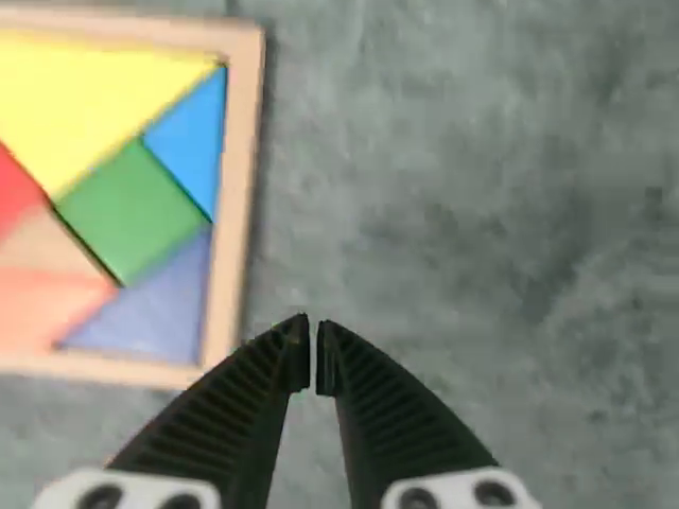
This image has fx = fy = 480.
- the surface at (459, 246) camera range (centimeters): 16.2
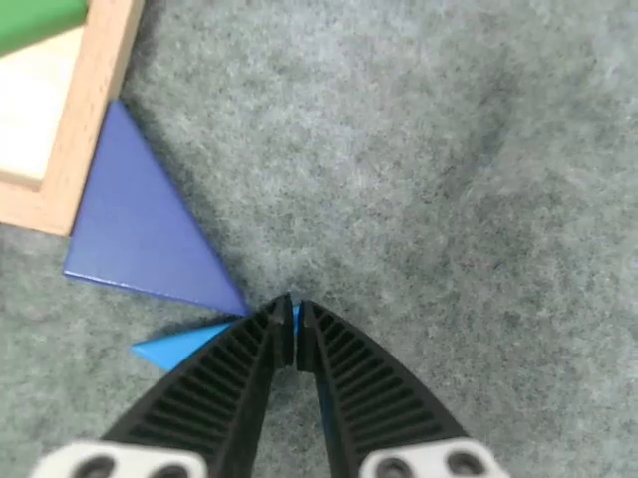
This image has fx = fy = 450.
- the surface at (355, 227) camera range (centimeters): 13.5
